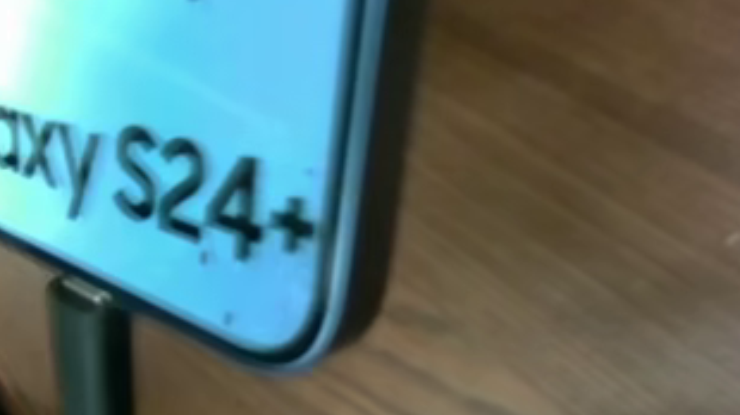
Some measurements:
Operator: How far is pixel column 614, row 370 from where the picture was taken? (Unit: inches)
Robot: 9.6 inches.
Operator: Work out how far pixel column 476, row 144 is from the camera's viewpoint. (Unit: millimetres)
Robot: 278 millimetres.
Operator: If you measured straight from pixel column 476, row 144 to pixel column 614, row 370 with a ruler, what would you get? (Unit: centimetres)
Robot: 8.6 centimetres.
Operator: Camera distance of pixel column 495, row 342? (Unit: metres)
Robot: 0.265 metres.
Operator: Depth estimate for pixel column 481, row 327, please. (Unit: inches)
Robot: 10.6 inches.
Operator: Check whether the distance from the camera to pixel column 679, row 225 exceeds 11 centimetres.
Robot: Yes.
